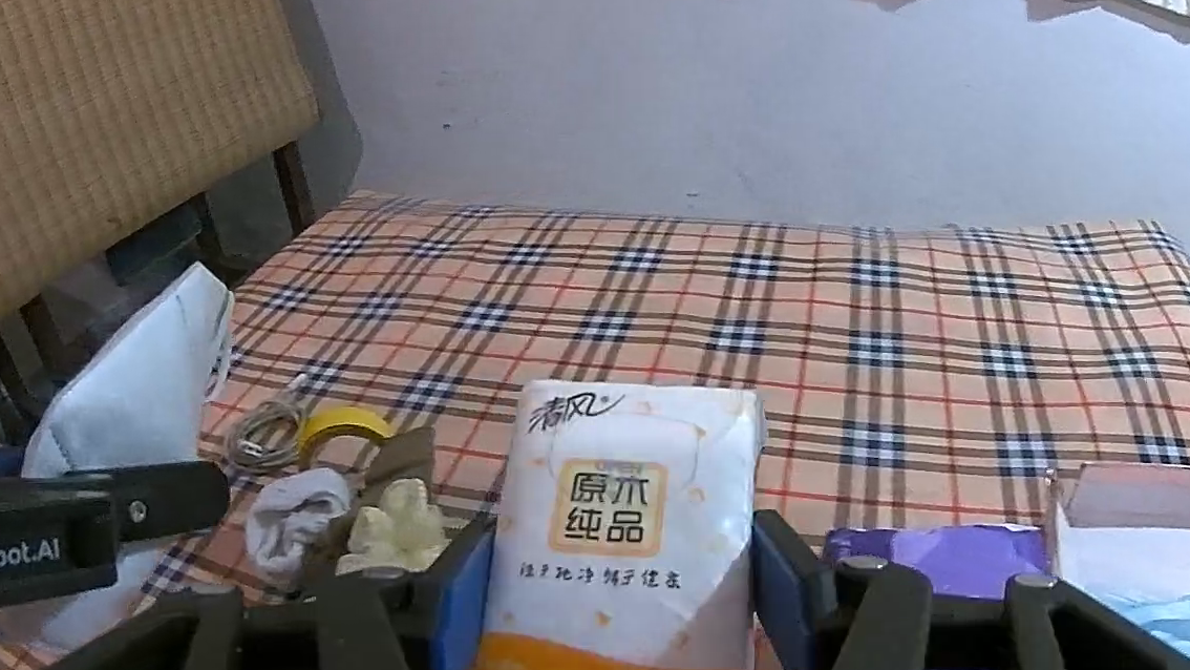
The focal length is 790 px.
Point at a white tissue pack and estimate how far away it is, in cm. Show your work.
Location: (616, 599)
Opposite edges: (495, 541), (749, 557)
Size in the image = sqrt((749 - 495)**2 + (557 - 541)**2) = 255 px
True size ~ 4.3 cm
Distance from the camera = focal length * true size / size in the image = 790 * 4.3 / 255 = 13.3 cm
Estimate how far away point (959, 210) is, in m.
1.064
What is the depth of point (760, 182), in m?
1.144
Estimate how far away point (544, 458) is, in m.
0.139
